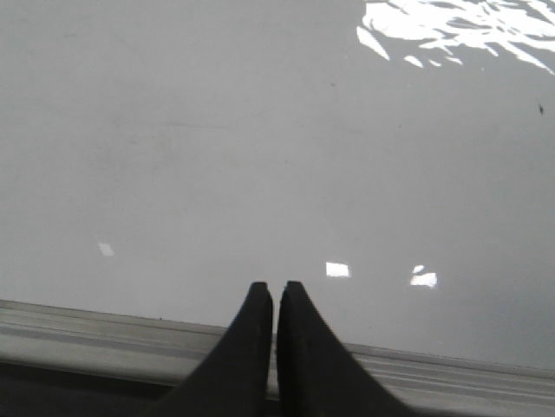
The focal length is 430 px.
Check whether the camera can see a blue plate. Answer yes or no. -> No.
What distance is point (x=37, y=260) from the camera at in cm? Use a full sentence. -> In this image, the depth of point (x=37, y=260) is roughly 17.0 centimetres.
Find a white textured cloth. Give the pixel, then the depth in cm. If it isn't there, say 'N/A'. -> N/A
